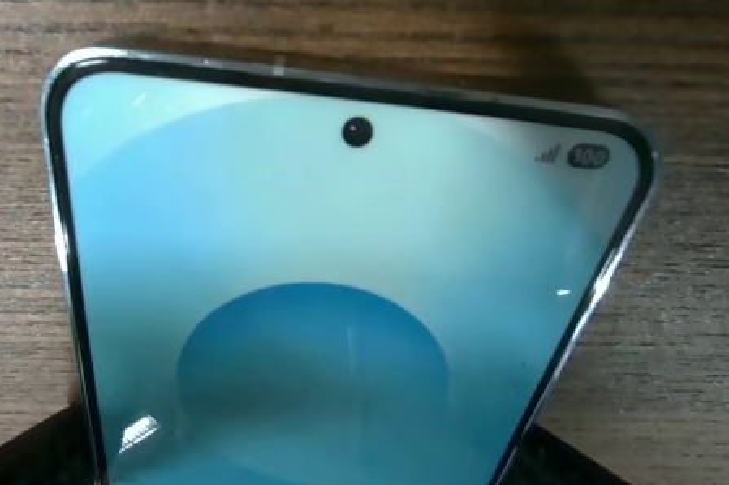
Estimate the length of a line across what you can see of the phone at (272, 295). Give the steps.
True size ≈ 7.3 cm
Edges: (69, 295), (601, 295)
Apparent size = 601 - 69 = 532 px
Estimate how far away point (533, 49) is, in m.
0.061
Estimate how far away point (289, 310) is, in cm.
7.1
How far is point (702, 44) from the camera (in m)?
0.061
